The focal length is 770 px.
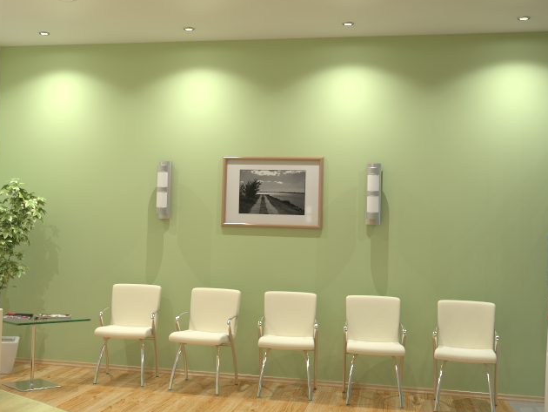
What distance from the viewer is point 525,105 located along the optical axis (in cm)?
723

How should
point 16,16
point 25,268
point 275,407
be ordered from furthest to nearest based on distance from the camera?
point 25,268, point 16,16, point 275,407

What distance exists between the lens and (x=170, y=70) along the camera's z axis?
7.79m

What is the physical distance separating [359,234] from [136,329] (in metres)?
2.28

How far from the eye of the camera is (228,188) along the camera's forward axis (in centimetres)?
765

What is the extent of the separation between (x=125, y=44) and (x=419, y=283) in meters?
3.79

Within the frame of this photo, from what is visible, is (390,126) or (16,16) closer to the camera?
(16,16)

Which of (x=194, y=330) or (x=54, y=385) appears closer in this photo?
(x=54, y=385)

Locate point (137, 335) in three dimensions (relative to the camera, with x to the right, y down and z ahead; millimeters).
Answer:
(-1241, 1180, 6992)

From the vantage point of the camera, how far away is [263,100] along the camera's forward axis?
25.0 feet

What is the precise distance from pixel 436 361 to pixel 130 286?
2.97 meters

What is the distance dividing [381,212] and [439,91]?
125cm

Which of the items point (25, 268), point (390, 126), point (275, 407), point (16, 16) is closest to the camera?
point (275, 407)

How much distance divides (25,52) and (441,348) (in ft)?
16.9

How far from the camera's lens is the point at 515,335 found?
283 inches

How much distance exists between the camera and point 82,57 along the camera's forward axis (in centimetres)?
795

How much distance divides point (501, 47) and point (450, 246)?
75.1 inches

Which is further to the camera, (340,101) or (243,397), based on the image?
(340,101)

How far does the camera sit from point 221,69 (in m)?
7.70

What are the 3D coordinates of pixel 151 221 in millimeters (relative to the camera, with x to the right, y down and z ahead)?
(-1240, 159, 7767)

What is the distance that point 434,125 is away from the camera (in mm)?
7354

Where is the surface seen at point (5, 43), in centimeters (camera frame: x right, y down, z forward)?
(-285, -172, 799)

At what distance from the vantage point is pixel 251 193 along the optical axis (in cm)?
761
